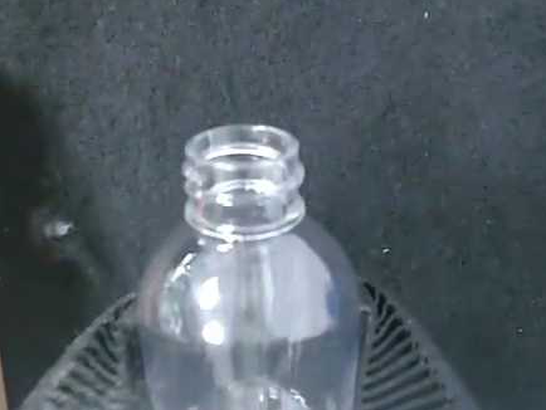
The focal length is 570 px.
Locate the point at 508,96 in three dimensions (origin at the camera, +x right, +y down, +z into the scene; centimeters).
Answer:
(7.5, -3.4, 18.4)

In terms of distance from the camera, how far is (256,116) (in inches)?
7.36

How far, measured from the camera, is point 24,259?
7.21 inches

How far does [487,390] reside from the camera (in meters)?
0.17

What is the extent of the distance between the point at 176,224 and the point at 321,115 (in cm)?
5.8

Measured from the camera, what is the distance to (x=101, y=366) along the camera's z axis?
0.11 metres

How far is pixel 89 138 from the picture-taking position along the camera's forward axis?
0.621 feet

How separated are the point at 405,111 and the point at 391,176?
0.02 meters

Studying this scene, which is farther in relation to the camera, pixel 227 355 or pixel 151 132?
pixel 151 132

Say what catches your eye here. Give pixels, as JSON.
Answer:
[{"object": "clear bottle", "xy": [245, 262]}]

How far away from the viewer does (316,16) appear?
19.2 centimetres

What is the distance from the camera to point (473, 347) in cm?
17.0

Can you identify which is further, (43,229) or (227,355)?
(43,229)

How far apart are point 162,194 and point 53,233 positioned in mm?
37

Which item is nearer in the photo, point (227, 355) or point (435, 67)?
point (227, 355)

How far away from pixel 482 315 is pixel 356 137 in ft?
0.22

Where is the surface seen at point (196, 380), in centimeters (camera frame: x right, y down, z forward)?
(-1.6, 3.6, 11.5)

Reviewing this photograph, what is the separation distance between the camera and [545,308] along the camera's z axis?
0.17 meters
